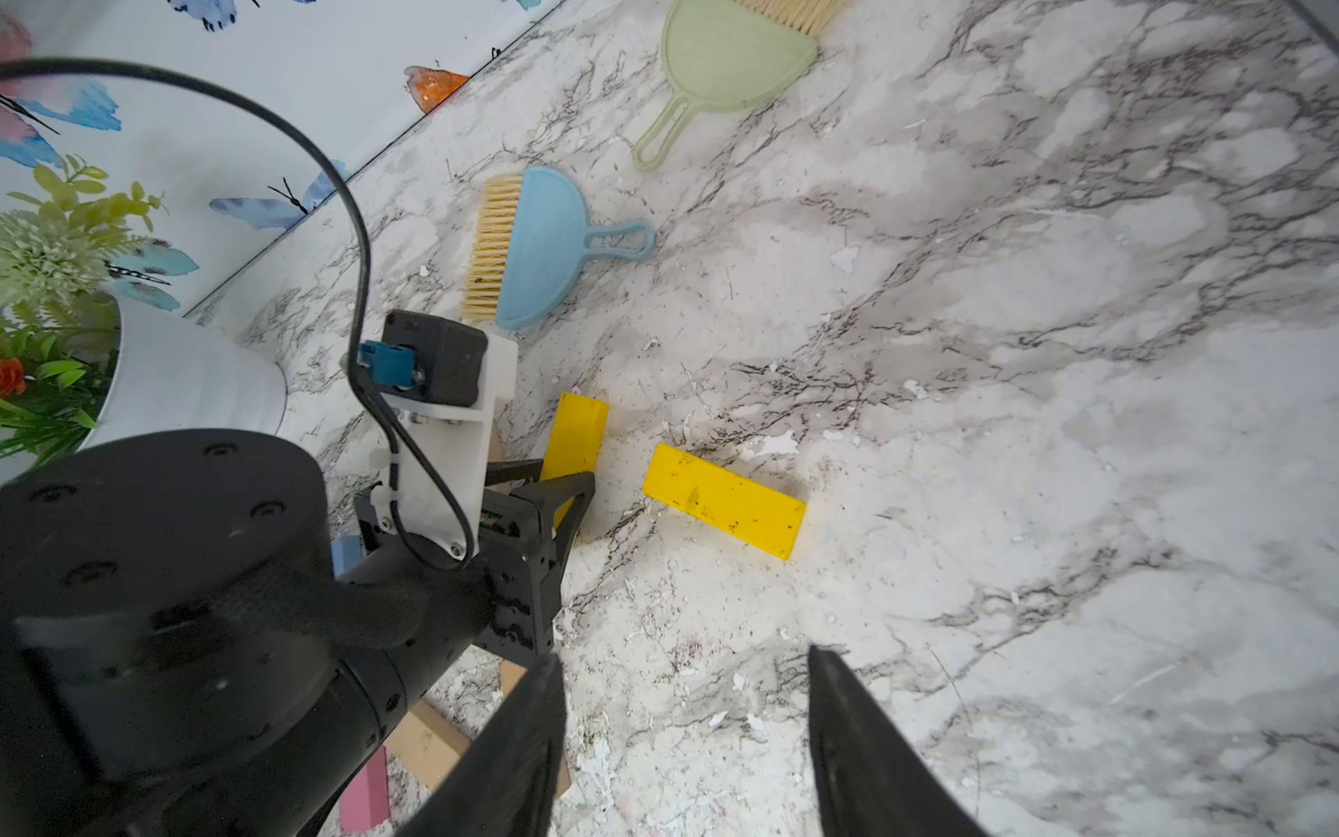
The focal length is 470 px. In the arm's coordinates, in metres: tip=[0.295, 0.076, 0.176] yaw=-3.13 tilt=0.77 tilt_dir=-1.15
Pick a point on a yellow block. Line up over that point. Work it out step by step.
Yellow block: at (727, 501)
Where the gripper would land: (790, 592)
Error right in the image ~ -0.029 m
Error up in the image ~ 0.044 m
Image right, in the arm's axes = (cos(yaw), sin(yaw)) = (cos(-3.13), sin(-3.13)) = (-1.000, -0.012)
Image up, in the arm's axes = (-sin(yaw), cos(yaw)) = (0.012, -1.000)
Move = error right * image right + error up * image up = -0.029 * (-1.000, -0.012) + 0.044 * (0.012, -1.000) = (0.030, -0.044) m
New position = tip + move = (0.295, 0.076) + (0.030, -0.044) = (0.325, 0.032) m
Distance to move = sqrt(0.030**2 + (-0.044)**2) = 0.053 m
Lined up before moving (within 0.02 m)? 0.053 >= 0.02, so no
